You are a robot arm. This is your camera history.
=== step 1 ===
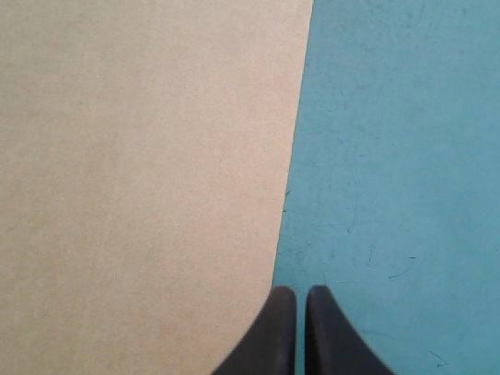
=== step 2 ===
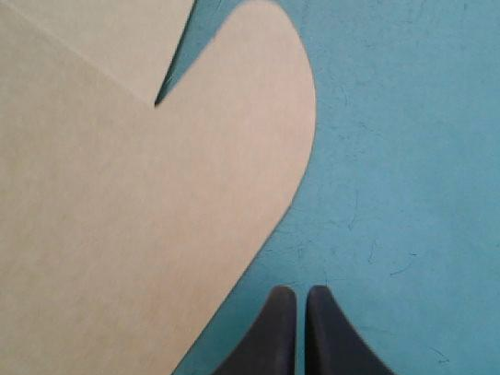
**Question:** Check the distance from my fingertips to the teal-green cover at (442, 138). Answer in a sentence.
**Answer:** It's 21.5 centimeters.

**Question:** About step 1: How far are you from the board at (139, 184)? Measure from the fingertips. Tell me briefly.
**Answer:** My estimate: 18.4 centimeters.

